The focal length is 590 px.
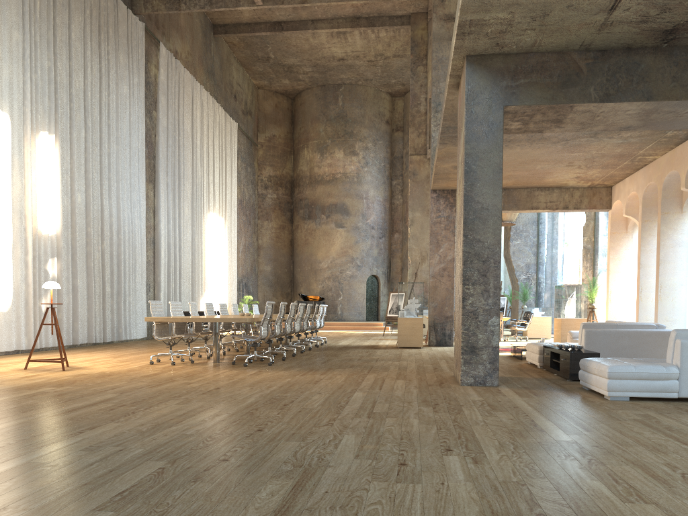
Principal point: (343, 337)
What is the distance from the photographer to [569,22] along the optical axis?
19.9 feet

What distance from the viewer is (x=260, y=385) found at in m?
6.94

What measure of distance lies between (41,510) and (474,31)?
6.06 metres

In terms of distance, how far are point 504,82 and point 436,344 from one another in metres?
8.45

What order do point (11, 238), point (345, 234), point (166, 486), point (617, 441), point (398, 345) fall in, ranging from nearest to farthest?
point (166, 486)
point (617, 441)
point (11, 238)
point (398, 345)
point (345, 234)

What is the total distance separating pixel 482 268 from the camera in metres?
6.94

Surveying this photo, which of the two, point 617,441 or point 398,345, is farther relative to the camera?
point 398,345

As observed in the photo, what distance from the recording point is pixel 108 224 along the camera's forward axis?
1439 centimetres

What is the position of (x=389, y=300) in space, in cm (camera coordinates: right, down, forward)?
(156, -128, 2028)

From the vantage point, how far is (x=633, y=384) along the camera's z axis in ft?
19.3

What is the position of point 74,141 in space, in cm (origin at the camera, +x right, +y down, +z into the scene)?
(-588, -428, 1287)

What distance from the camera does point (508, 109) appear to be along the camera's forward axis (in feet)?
22.7

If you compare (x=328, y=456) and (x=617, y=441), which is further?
(x=617, y=441)

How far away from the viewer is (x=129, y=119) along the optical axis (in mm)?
15428

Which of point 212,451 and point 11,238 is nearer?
point 212,451

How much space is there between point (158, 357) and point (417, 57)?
1649 centimetres

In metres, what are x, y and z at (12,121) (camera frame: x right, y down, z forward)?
(-6.14, -4.00, 10.94)

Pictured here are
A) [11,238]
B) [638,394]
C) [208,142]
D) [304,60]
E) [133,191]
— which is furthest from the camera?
[304,60]

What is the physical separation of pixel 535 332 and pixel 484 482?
16525mm

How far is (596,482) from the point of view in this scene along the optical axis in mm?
3080

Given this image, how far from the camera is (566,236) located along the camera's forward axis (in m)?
40.8

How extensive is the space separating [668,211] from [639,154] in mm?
1205

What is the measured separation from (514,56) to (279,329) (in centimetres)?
578
